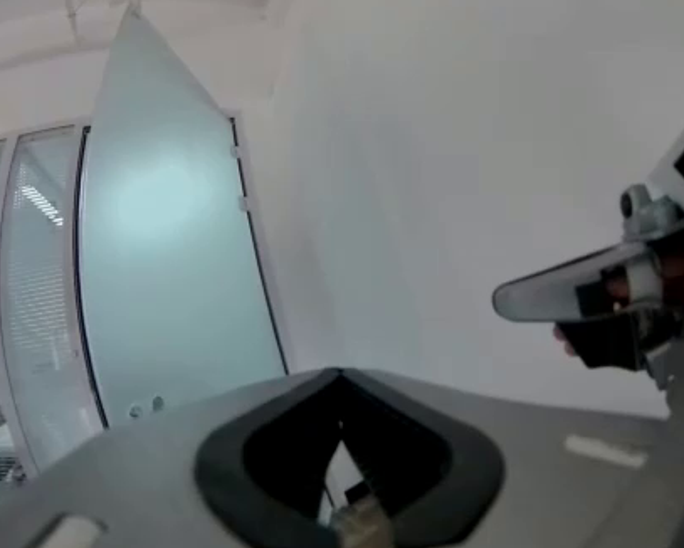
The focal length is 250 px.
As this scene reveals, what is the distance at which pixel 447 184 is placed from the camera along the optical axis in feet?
1.872

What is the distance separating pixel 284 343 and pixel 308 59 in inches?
52.01

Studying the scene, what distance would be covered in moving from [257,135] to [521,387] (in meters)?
1.515

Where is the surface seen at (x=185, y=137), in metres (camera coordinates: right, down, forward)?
(-0.556, -0.481, 0.725)

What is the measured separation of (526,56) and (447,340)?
2.263 feet

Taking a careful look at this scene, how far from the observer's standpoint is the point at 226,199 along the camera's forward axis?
0.982m

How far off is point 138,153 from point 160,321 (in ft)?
1.399

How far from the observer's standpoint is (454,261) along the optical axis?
60.7 centimetres

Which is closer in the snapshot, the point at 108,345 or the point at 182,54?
the point at 108,345

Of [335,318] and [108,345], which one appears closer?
[108,345]

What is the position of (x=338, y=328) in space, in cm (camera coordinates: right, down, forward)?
(-1.4, 24.7, 113.9)

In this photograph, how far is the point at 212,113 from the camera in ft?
3.225

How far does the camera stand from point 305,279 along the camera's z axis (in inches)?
46.38

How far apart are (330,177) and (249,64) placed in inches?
44.81

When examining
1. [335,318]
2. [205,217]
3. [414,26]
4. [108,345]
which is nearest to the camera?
[108,345]

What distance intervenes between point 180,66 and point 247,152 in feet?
1.760

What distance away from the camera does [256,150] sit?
1.199 metres

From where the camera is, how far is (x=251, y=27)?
1276 mm

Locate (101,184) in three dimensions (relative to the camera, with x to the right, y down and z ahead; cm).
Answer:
(-48.6, -17.0, 36.6)

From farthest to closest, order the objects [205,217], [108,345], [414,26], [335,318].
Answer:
[335,318], [205,217], [414,26], [108,345]

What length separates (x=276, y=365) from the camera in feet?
3.517

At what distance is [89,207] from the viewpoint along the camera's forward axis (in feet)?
1.104

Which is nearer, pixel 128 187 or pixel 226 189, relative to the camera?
pixel 128 187
